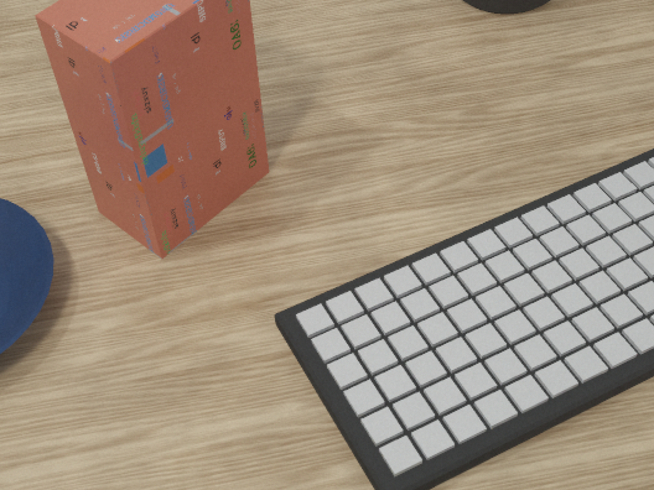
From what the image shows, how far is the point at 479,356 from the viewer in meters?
0.530

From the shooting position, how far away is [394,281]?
561mm

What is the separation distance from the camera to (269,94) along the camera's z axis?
69.1 centimetres

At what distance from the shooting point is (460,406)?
511 millimetres

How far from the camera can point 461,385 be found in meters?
0.517

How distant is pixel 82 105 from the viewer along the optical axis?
1.753ft

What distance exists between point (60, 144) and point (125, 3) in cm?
18.8

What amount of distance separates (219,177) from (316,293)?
0.096 metres

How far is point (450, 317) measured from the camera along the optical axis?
1.794 ft

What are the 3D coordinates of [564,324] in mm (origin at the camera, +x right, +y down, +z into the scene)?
(130, 44, 538)

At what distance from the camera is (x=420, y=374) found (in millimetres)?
521

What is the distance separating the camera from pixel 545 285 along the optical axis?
55.6cm

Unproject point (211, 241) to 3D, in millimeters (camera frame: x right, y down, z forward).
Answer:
(-73, -2, 606)

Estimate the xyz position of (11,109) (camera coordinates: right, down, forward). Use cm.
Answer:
(-22.7, -9.8, 69.2)
